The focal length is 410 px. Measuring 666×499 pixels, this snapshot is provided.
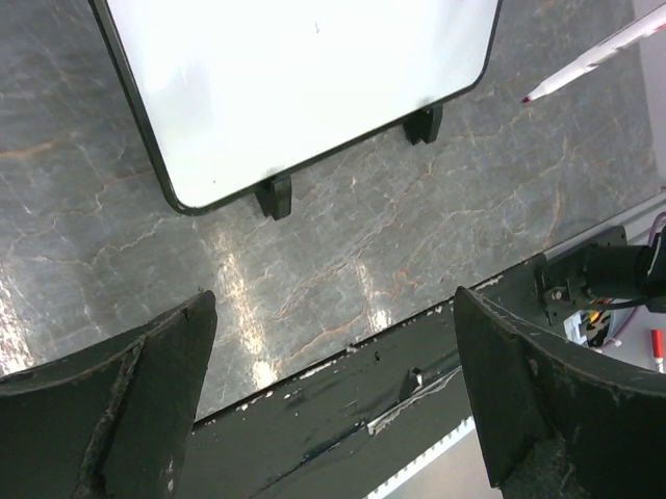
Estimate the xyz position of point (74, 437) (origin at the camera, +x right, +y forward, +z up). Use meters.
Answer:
(-0.045, 0.068, -0.032)

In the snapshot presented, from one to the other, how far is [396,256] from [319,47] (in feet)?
0.580

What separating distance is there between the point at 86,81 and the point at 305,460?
0.285 m

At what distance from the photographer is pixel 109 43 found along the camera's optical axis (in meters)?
0.166

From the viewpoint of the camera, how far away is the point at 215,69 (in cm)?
20.0

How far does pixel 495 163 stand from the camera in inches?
16.45

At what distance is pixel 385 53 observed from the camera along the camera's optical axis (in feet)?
0.889

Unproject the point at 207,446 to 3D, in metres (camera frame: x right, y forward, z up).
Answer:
(-0.085, 0.260, -0.126)

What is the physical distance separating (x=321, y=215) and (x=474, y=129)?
19.7 cm

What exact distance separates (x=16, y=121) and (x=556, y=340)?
26.7cm

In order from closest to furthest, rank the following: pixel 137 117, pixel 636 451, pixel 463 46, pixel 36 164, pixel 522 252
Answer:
1. pixel 636 451
2. pixel 137 117
3. pixel 36 164
4. pixel 463 46
5. pixel 522 252

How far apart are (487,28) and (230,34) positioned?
0.775ft

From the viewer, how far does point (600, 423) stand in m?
0.067

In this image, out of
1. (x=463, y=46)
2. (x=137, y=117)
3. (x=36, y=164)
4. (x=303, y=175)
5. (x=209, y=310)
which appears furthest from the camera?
(x=463, y=46)

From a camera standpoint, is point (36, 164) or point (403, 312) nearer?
point (36, 164)

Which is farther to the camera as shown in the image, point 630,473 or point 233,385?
point 233,385

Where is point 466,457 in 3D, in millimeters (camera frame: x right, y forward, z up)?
(120, 383, -197)

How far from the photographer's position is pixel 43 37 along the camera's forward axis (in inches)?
8.67

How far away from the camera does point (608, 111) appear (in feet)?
1.780

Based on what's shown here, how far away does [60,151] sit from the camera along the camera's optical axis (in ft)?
0.733

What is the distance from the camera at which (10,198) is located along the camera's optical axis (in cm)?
21.2

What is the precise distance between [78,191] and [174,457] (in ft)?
0.593

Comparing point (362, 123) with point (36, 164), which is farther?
point (362, 123)
